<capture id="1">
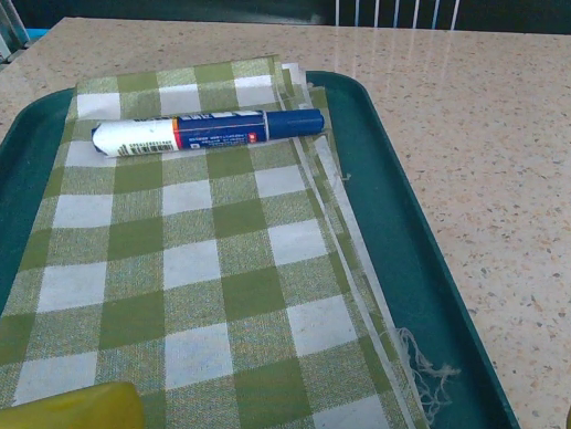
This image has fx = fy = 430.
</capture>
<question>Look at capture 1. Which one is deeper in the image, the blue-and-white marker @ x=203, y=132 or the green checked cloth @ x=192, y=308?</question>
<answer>the blue-and-white marker</answer>
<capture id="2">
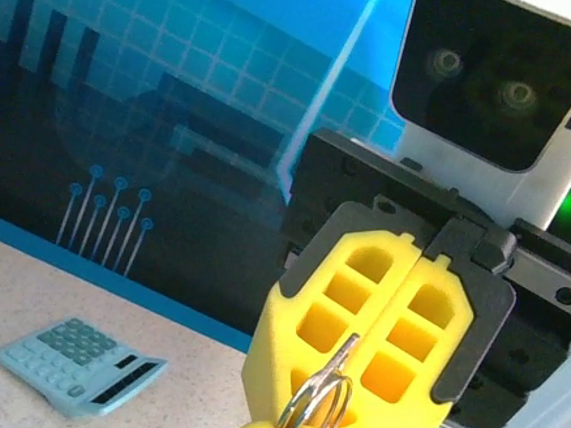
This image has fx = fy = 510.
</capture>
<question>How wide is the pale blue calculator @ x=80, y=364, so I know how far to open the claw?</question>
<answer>14.4cm</answer>
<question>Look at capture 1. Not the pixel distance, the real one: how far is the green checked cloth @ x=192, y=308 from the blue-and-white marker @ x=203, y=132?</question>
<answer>11.3cm</answer>
